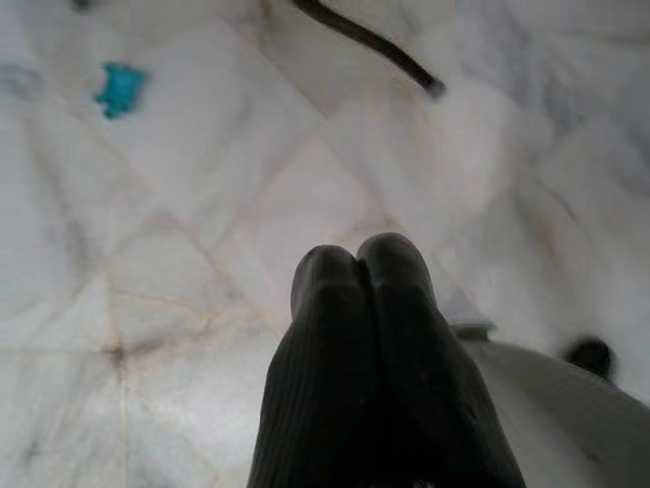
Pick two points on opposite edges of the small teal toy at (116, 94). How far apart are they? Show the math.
Actual span ≈ 11.2 cm
Edges: (107, 117), (128, 65)
Span in pixels = √((128 - 107)² + (117 - 65)²) = 56 px
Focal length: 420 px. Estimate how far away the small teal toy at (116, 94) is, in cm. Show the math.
Distance = focal length × actual span / span in pixels = 420 × 11.2 / 56 = 84.0 cm
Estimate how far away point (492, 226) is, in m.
0.653
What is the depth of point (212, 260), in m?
0.686
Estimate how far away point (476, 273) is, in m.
0.650
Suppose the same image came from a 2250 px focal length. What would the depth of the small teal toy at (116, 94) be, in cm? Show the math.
Distance = focal length × actual span / span in pixels = 2250 × 11.2 / 56 = 450.0 cm
